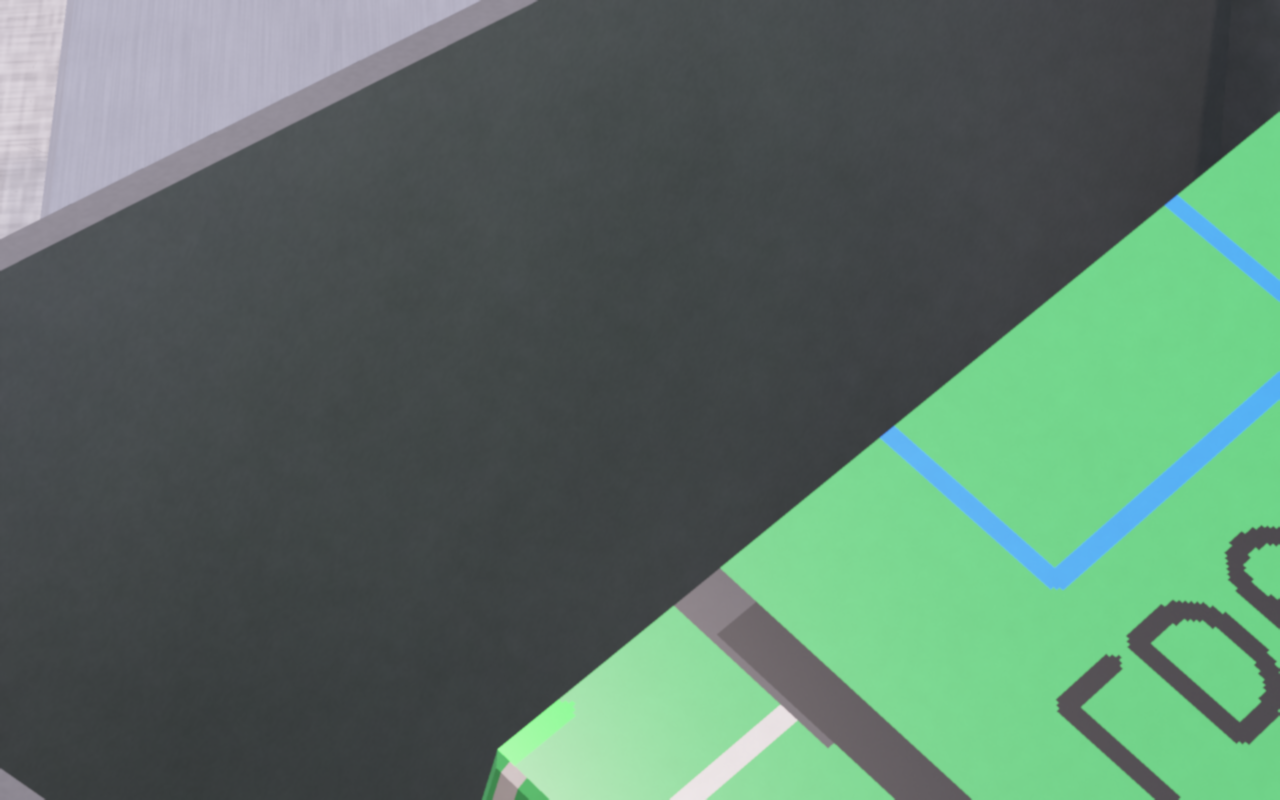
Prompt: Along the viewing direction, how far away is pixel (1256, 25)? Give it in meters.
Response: 0.504

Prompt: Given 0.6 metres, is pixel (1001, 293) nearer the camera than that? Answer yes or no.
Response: Yes.

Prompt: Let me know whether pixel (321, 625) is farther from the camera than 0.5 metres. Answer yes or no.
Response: No.

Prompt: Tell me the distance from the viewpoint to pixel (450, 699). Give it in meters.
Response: 0.435

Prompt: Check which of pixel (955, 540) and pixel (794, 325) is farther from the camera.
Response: pixel (794, 325)

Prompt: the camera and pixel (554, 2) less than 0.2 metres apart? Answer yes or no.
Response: No.

